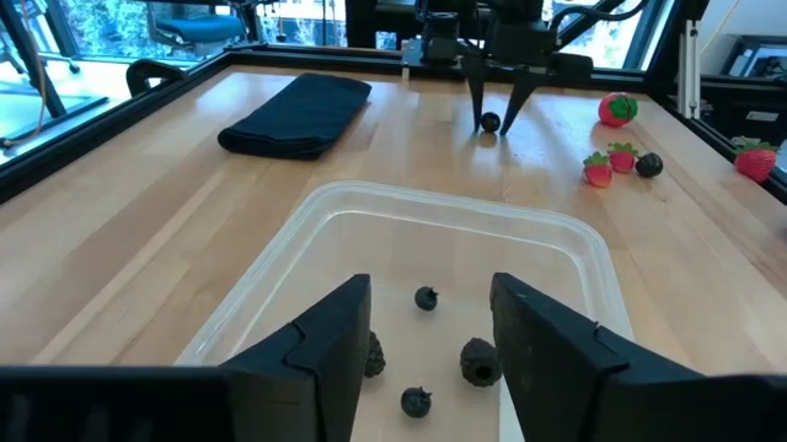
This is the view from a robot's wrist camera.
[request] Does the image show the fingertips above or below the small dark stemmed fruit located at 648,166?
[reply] below
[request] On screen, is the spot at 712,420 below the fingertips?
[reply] yes
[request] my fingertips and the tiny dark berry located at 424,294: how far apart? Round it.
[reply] 6 inches
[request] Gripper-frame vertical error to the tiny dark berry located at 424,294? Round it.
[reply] down 3 inches
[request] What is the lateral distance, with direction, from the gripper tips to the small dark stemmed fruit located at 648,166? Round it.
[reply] right 10 inches
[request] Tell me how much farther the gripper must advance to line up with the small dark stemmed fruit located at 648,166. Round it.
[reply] 13 inches
